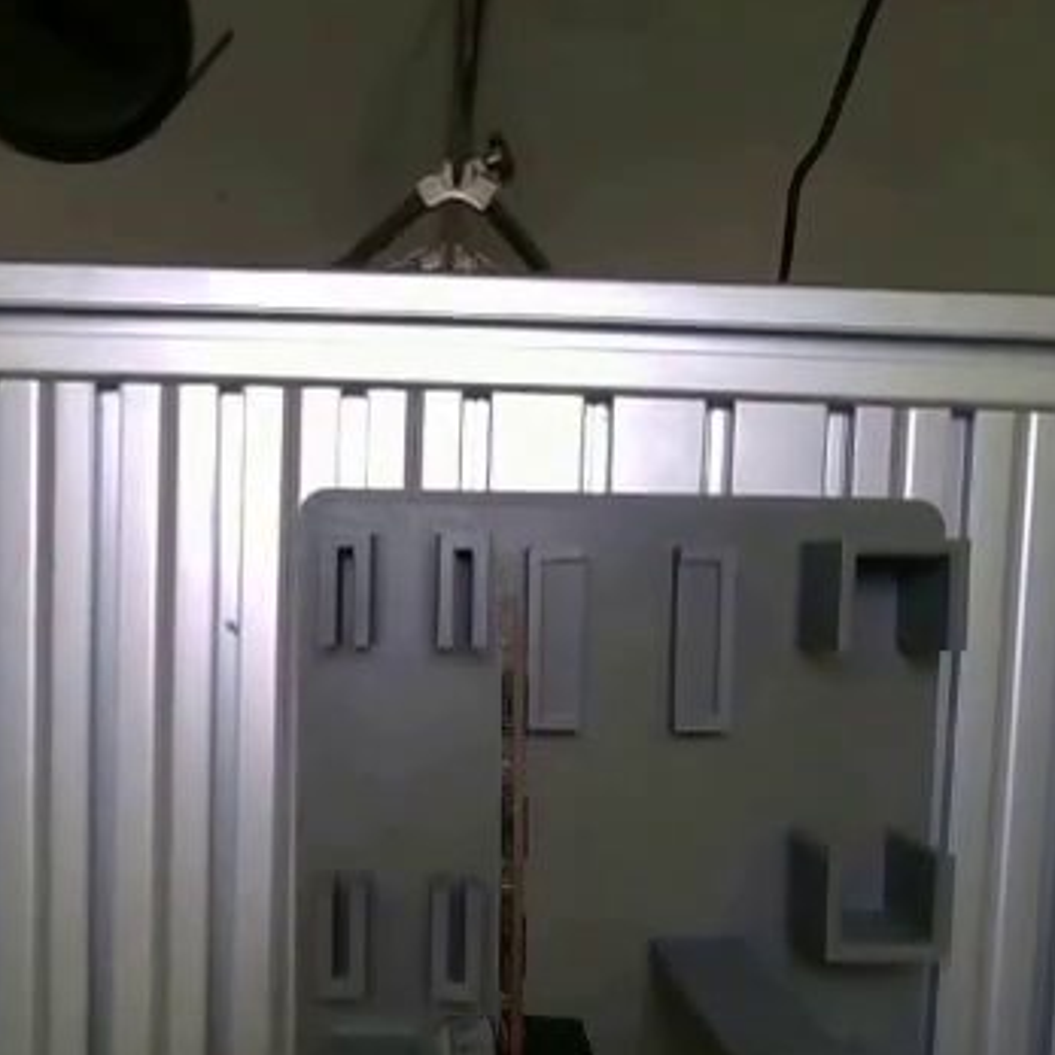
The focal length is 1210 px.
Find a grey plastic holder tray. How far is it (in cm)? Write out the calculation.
Pixel: (740, 880)
Edge pixels: (299, 822), (932, 831)
Apparent span = √((932 - 299)² + (831 - 822)²) = 633 px
Real span ≈ 20.5 cm
Depth = focal length × real span / apparent span = 1210 × 20.5 / 633 = 39.2 cm
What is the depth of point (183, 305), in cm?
38.2
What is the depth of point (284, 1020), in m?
0.40
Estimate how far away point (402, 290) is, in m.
0.38
